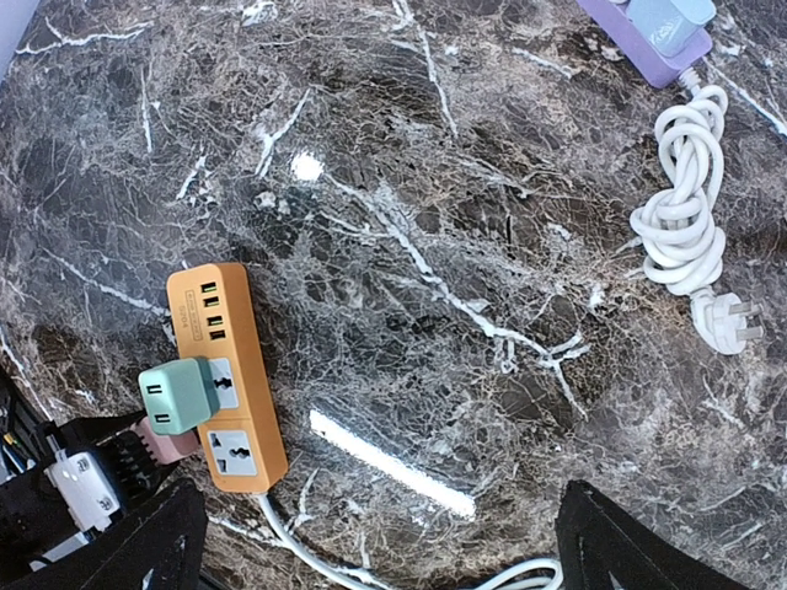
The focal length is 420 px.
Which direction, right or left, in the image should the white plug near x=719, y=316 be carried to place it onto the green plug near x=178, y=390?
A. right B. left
B.

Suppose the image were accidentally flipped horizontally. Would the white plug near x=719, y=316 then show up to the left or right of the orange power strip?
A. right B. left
B.

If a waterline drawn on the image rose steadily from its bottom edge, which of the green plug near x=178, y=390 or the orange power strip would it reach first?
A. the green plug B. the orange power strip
A.

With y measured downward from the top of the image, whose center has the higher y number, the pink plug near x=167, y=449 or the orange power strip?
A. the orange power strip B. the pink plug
B.

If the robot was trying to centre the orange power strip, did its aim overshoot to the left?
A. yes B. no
B.

